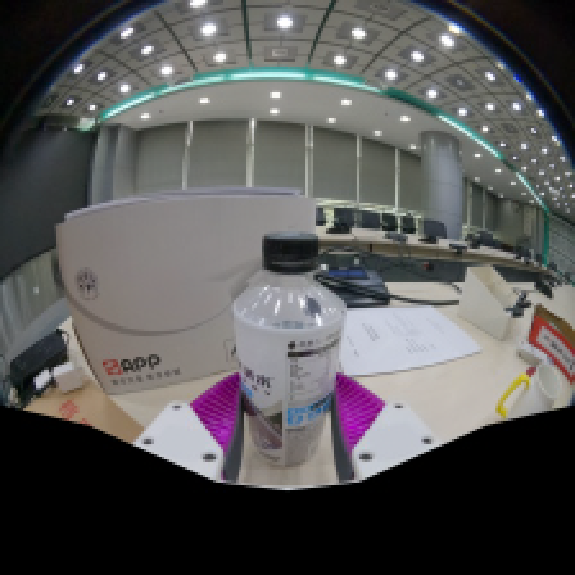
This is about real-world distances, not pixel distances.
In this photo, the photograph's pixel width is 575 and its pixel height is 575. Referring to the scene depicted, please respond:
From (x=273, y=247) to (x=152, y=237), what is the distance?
0.458 feet

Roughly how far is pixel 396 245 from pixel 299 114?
3.892 m

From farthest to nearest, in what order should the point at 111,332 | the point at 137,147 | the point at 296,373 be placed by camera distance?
the point at 137,147 > the point at 111,332 > the point at 296,373

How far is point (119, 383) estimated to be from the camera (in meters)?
0.195

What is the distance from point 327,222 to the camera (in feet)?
16.875

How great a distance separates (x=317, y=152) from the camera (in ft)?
15.152

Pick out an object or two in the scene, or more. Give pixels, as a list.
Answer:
- capped water bottle [288,355]

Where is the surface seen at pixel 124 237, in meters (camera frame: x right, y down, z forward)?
(-0.150, -0.045, 0.160)

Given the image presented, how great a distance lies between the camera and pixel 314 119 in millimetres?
3896

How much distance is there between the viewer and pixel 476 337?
332mm

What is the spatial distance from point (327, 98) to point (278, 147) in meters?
1.808

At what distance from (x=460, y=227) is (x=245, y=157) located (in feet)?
16.047

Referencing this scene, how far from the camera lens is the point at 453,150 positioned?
9.615 feet

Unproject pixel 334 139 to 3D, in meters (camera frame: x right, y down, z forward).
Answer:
(1.136, -3.608, 4.584)

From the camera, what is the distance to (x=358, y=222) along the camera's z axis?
503.8 centimetres

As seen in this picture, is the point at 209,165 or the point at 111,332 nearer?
the point at 111,332

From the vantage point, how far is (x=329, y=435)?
0.187m
